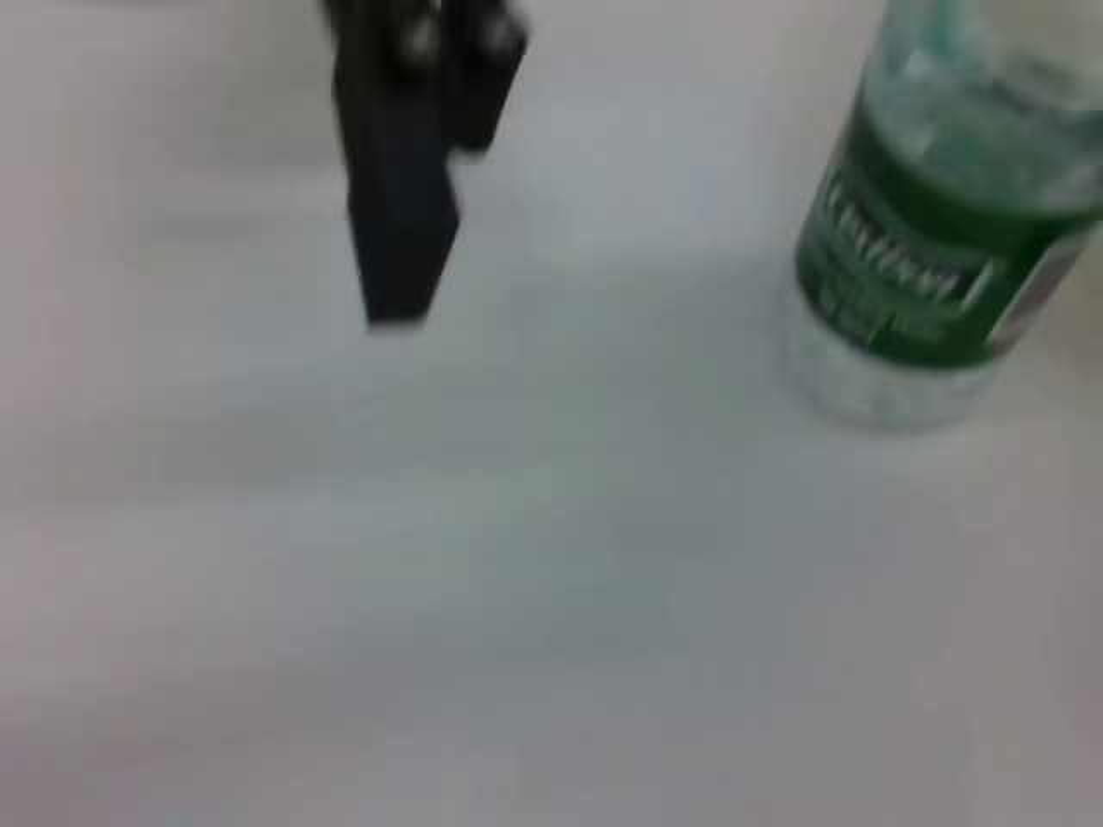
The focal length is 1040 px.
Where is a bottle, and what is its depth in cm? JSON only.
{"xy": [940, 226], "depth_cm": 21.4}
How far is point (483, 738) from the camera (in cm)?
22.3
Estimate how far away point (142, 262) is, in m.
0.280
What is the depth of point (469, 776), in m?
0.219
